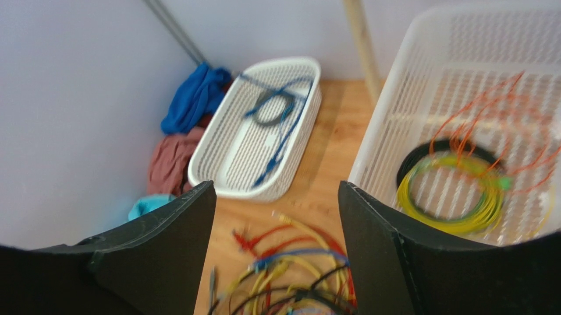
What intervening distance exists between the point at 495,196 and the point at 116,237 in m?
0.434

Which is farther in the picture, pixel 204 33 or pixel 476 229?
pixel 204 33

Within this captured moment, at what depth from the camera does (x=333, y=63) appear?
64.8cm

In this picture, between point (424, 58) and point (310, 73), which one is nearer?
point (424, 58)

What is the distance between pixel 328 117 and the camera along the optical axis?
61.3cm

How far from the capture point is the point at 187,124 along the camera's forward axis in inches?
28.63

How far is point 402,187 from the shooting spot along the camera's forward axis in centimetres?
42.8

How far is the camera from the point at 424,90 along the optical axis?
0.473 meters

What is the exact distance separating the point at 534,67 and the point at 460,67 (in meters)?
0.092

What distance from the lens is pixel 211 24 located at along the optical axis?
2.323ft

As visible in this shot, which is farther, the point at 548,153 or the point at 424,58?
the point at 424,58

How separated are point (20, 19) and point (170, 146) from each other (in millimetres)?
369

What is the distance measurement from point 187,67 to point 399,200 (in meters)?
0.694

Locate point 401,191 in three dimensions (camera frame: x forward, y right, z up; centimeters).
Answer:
(42.6, 18.8, -5.3)

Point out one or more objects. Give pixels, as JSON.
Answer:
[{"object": "loose orange wire", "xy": [501, 111]}, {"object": "neat yellow-green ring coil", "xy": [448, 223]}]

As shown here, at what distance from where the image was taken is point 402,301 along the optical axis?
0.072 m

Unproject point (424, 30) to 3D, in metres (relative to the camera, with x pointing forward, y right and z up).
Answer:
(0.435, 0.229, 0.196)

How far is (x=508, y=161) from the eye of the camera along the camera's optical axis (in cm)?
38.5
